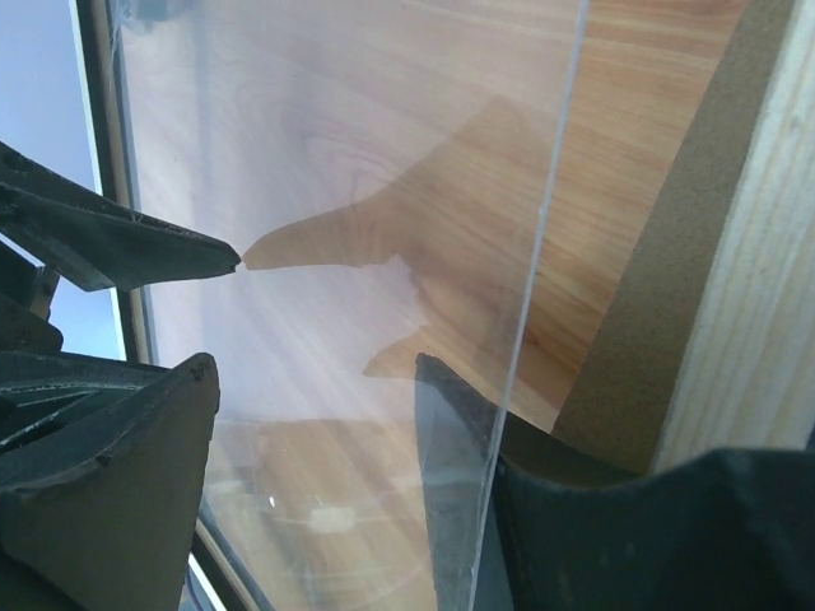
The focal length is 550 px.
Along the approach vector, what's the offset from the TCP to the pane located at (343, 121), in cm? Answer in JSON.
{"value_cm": 8.9}
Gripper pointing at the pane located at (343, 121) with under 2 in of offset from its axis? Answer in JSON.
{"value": true}
